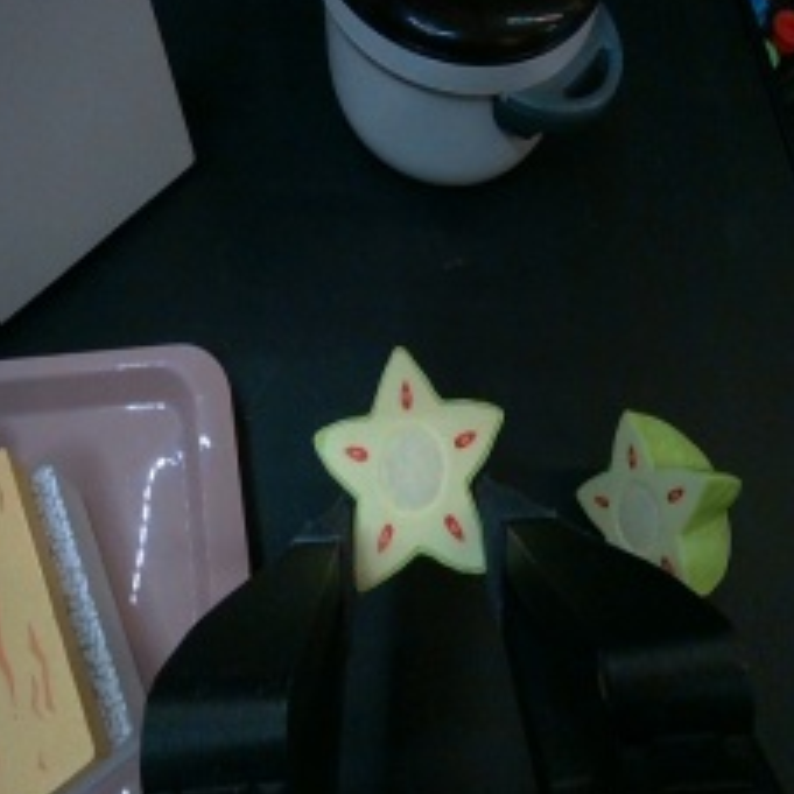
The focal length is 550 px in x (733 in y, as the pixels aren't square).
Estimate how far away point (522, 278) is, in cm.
23.9
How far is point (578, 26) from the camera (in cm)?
20.2
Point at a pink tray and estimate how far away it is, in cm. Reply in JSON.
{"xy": [113, 414], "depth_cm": 20.3}
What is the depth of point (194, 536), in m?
0.190
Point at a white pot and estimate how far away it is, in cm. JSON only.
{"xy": [466, 64], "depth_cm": 19.9}
